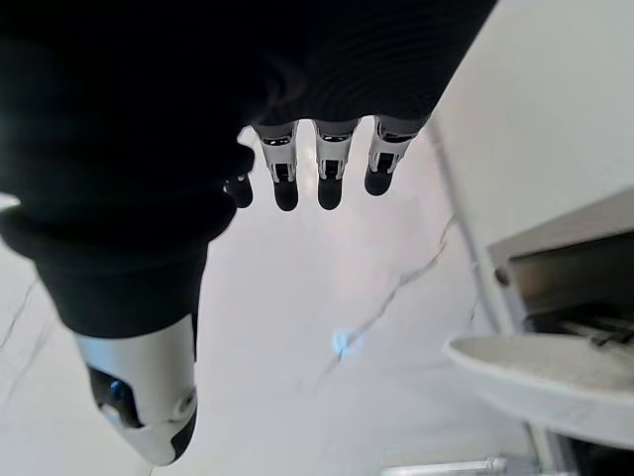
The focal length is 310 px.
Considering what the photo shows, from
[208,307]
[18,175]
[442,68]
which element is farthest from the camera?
[208,307]

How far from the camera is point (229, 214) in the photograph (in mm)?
71

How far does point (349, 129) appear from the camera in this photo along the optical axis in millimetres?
132

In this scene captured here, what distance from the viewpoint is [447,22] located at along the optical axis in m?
0.061

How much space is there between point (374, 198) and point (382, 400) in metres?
0.389

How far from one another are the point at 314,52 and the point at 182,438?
0.346ft

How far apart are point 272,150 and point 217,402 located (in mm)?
713

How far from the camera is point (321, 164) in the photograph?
0.580 feet

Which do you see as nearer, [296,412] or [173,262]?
[173,262]

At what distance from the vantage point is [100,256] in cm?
5.3

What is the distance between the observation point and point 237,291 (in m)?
0.703

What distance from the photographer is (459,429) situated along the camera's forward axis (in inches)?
22.11

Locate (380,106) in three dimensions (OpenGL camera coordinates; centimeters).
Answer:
(2.2, 4.0, -8.5)

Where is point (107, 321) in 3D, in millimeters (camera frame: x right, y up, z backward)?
(-38, -13, -62)

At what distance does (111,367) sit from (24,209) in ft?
0.120

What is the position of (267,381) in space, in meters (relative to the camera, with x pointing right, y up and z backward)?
(-0.074, -0.274, -0.676)

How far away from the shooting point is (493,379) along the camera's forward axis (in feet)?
0.729

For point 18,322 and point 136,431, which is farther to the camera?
point 18,322

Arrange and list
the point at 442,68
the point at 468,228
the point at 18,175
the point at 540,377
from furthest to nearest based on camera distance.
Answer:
the point at 468,228 → the point at 540,377 → the point at 442,68 → the point at 18,175

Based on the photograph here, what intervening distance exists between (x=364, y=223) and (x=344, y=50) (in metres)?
0.564

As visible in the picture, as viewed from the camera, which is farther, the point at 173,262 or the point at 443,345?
the point at 443,345

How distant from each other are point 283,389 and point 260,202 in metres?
0.405

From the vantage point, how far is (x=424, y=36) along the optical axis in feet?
0.205
